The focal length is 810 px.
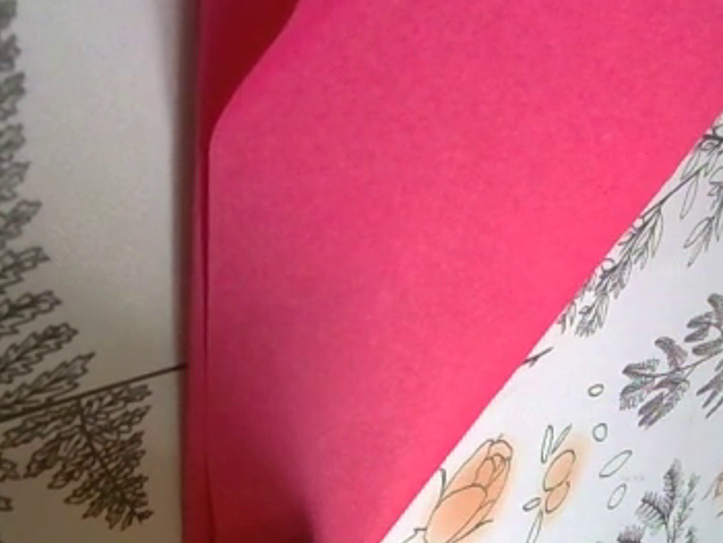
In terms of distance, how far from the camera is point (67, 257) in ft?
0.194

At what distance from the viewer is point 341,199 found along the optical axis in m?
0.075

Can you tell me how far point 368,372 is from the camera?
0.285 ft

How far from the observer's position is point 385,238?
8.1cm

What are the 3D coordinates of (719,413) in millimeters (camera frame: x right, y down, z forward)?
(82, 33, 192)

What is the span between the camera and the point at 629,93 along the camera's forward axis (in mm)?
102

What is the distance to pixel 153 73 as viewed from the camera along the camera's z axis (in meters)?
0.059

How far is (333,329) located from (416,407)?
0.020 m

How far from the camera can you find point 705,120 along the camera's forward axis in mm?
118

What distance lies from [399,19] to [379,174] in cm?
1.4

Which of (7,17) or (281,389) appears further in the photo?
(281,389)

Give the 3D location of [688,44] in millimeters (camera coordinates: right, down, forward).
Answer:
(42, -29, 108)

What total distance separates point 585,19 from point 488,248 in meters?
0.027

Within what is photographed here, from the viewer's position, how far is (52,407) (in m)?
0.063

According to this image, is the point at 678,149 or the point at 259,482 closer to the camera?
the point at 259,482

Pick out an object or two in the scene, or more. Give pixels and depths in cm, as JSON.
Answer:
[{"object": "paper", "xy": [445, 209], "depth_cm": 8.6}]

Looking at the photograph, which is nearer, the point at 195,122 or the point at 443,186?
the point at 195,122
